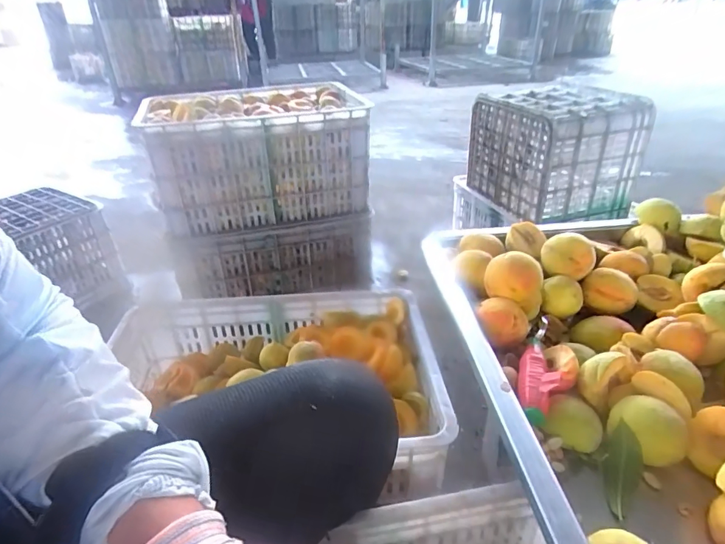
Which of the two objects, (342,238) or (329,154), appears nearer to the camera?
(329,154)

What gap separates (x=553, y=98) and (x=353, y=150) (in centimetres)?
56.9

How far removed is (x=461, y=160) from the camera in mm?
2463

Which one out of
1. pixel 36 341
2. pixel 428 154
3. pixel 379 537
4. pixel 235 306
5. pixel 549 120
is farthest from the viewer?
pixel 428 154

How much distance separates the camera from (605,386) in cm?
41.9

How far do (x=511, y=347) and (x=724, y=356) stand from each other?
221mm

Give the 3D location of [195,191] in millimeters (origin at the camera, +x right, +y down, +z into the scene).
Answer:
(-387, -187, 1047)

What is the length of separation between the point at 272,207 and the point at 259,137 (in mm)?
170

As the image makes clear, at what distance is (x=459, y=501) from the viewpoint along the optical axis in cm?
50.5

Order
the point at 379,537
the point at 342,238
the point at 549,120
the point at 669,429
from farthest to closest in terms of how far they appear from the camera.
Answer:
the point at 342,238 > the point at 549,120 > the point at 379,537 > the point at 669,429

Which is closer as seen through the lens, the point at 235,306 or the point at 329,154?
the point at 235,306

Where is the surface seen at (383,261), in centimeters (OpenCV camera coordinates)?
(6.7, -3.4, 143.8)

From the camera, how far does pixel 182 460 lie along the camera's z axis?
0.830 ft

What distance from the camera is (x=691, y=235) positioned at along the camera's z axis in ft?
2.081

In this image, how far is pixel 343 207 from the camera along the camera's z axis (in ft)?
3.837

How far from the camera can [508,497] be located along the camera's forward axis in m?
0.509

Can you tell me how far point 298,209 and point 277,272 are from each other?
0.184 m

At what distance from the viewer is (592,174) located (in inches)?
44.74

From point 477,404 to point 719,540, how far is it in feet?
2.326

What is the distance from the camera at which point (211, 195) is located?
3.464 ft

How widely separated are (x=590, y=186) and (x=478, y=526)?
92.0 cm

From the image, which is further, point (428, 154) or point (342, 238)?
point (428, 154)

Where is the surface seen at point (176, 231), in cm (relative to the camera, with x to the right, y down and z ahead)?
(-45.6, -9.9, 110.6)
